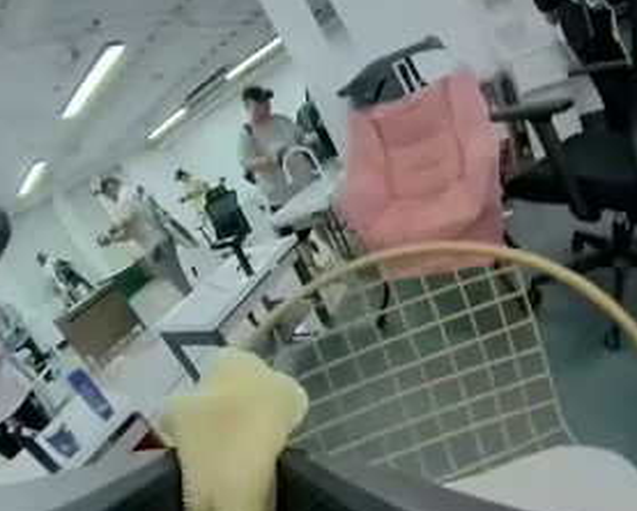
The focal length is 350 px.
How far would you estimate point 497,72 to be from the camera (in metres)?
2.599

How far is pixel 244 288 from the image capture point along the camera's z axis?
1.340 metres

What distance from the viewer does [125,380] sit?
2.772 m

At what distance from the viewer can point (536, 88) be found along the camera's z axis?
2.221 m

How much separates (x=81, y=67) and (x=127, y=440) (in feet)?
11.463

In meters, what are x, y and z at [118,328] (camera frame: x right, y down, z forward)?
(-2.199, 0.813, 3.339)

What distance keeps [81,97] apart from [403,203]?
3.060m

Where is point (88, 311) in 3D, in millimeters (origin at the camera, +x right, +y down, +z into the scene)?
(-2406, 596, 3074)

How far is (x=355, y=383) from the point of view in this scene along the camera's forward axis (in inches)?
52.22

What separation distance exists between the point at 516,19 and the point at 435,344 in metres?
2.741

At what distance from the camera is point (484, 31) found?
260.5 cm

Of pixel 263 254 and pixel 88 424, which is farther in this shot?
pixel 263 254

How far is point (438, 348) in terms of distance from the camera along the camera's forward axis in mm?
1304

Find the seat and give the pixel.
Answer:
[571,507]

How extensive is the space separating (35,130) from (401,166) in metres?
3.968

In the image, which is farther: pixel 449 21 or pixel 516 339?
pixel 449 21

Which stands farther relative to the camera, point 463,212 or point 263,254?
point 263,254

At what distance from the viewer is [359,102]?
6.837 feet
